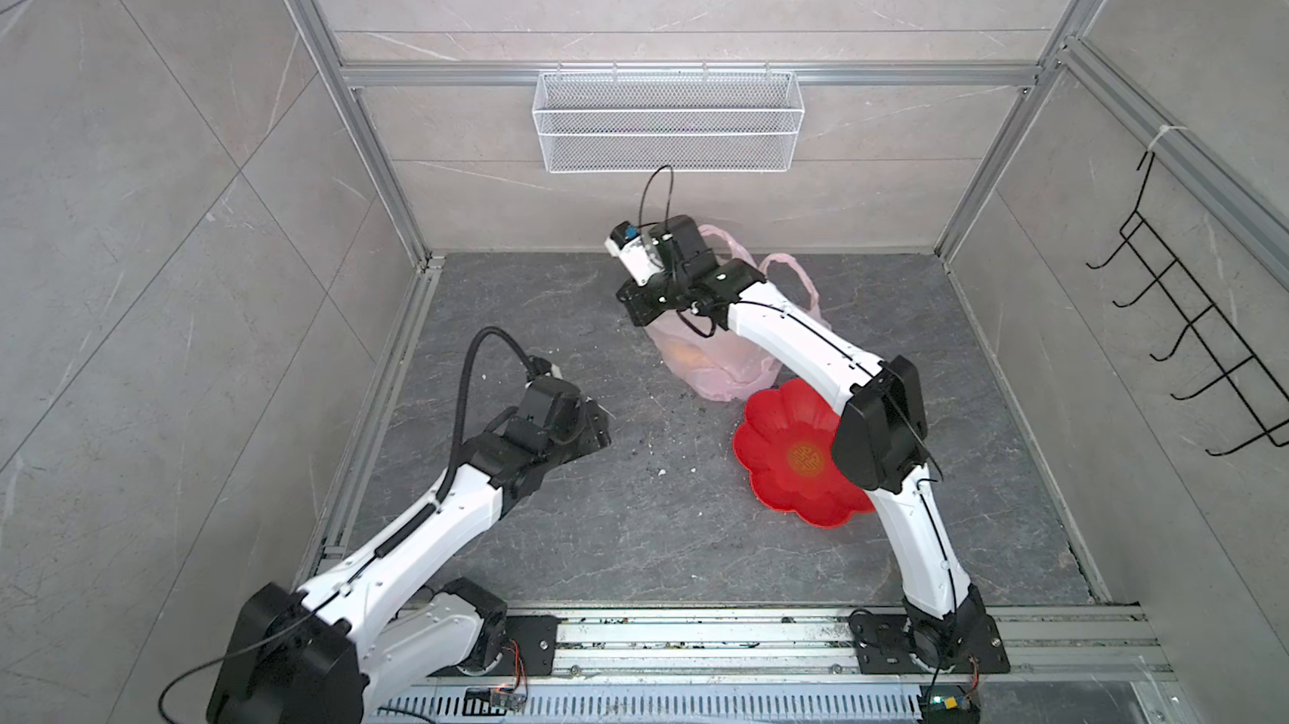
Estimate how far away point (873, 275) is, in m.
1.198
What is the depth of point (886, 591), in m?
0.801
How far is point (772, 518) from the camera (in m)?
0.862
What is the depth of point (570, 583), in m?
0.804
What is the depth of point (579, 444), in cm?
75.2
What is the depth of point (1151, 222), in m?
0.766
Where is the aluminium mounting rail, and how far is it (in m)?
(1046, 647), 0.765 m
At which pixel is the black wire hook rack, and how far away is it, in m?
(1192, 310), 0.711 m
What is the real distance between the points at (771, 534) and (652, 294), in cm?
41.6
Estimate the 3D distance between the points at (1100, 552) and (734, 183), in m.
0.877
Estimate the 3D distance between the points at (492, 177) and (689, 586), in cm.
82.9
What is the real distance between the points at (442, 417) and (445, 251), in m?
0.429
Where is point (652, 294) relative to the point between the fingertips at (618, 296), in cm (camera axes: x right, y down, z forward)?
5.7, -0.1, -10.9
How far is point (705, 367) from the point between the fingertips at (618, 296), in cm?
20.8
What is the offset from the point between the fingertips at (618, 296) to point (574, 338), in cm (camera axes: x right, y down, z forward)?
-9.9, 8.2, 17.3
